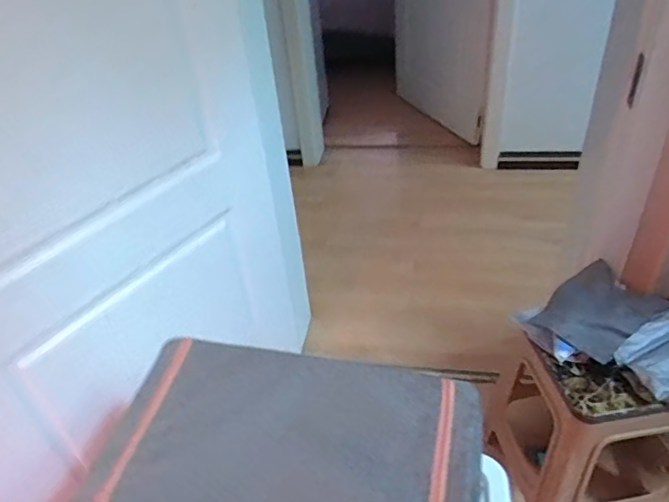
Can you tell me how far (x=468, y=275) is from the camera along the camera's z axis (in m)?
2.129

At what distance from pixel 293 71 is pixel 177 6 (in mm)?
1625

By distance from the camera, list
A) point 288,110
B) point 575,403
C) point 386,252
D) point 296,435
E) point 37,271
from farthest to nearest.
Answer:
point 288,110 > point 386,252 > point 575,403 > point 37,271 > point 296,435

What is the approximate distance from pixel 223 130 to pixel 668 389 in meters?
1.011

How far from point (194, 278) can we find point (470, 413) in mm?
733

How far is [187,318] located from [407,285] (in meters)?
1.067

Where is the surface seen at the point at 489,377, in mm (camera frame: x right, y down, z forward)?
(479, 391, 1671)

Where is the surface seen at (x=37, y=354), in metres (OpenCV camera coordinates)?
(-0.536, 0.188, 0.964)

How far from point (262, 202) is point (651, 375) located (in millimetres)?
901

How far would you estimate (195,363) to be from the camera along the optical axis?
0.831 metres

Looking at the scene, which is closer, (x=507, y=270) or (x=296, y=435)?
(x=296, y=435)

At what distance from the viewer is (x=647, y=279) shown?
138.1cm

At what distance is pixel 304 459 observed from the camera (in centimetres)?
73.6

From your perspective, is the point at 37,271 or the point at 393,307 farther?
the point at 393,307

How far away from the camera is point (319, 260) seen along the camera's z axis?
221.7cm

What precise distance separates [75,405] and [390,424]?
65.7 centimetres

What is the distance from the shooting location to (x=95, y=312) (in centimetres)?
106.1

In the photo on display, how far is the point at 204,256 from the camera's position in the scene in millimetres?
1239

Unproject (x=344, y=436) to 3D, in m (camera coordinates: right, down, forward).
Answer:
(0.014, 0.260, 0.754)

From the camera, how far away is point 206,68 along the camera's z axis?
1066 mm

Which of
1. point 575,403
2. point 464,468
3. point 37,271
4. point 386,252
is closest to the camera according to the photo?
point 464,468

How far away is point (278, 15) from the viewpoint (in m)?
2.330

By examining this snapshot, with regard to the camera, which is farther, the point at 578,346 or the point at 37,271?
the point at 578,346
